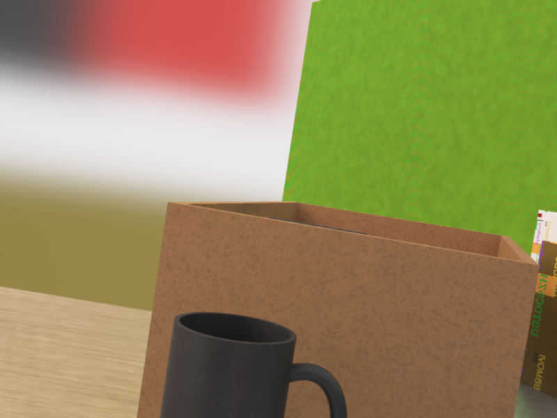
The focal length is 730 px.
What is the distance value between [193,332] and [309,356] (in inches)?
5.45

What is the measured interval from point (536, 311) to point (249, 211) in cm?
38.1

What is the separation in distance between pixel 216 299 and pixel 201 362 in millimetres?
137

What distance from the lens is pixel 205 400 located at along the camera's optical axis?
385 millimetres

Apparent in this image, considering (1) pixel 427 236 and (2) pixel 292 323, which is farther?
(1) pixel 427 236

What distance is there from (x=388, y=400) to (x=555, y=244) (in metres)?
0.432

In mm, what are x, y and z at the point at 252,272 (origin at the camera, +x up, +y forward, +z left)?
(-45, 514, 19)

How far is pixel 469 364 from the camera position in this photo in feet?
1.565

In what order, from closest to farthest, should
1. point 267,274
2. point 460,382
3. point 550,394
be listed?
point 460,382 < point 267,274 < point 550,394

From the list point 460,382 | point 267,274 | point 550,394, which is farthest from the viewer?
point 550,394

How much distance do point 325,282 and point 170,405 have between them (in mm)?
149

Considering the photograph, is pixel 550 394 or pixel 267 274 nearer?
pixel 267 274

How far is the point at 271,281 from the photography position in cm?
51.1

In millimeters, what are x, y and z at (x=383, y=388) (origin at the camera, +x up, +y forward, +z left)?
(-121, 492, -71)

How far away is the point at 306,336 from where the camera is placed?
505 mm

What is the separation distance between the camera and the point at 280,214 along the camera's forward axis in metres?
0.815

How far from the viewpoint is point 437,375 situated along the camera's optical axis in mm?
482

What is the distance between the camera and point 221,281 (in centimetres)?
52.0

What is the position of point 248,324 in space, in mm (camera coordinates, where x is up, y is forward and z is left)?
(-71, 449, 18)

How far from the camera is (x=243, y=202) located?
0.692 meters

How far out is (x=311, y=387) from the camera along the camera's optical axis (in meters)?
0.504

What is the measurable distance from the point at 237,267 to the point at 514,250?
0.755 feet

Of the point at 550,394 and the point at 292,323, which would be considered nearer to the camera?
the point at 292,323
